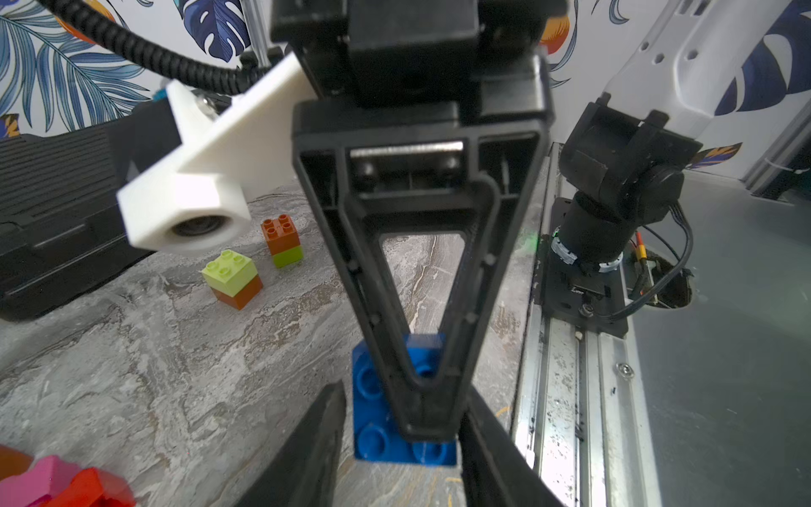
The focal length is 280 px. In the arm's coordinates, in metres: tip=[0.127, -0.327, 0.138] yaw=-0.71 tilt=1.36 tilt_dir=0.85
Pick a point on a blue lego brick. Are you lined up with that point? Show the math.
Blue lego brick: pixel (377, 421)
Spot straight below the gripper: (396, 498)
Error right in the picture ≈ -0.008 m
Error up in the picture ≈ -0.008 m, ignoring height (the point only appears above the landing spot because of the viewpoint)
Picture right, in the arm's axes = (cos(yaw), sin(yaw)) = (cos(-0.71), sin(-0.71)) = (0.758, -0.652)
Picture up, in the arm's axes = (-sin(yaw), cos(yaw)) = (0.652, 0.758)
Move = error right × picture right + error up × picture up = -0.008 × (0.758, -0.652) + (-0.008) × (0.652, 0.758) = (-0.011, -0.001) m
Target = tip + move = (0.127, -0.327) + (-0.011, -0.001) = (0.116, -0.328) m
Length of the move = √((-0.011)² + (-0.001)²) = 0.011 m
Lined up (within 0.02 m)? 0.011 < 0.02, so yes
